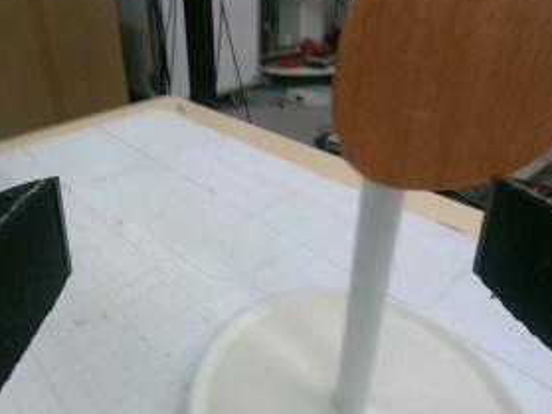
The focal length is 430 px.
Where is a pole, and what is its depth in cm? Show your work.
Location: (368, 286)
Edge pixels: (349, 296), (384, 302)
Apparent size = sqrt((384 - 349)**2 + (302 - 296)**2) = 36 px
Physical size ~ 1.7 cm
Depth = focal length * physical size / apparent size = 430 * 1.7 / 36 = 20.3 cm
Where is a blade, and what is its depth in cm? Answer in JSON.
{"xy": [469, 58], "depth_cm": 14.4}
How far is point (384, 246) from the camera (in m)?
0.199
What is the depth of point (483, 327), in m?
0.321
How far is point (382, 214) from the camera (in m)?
0.193
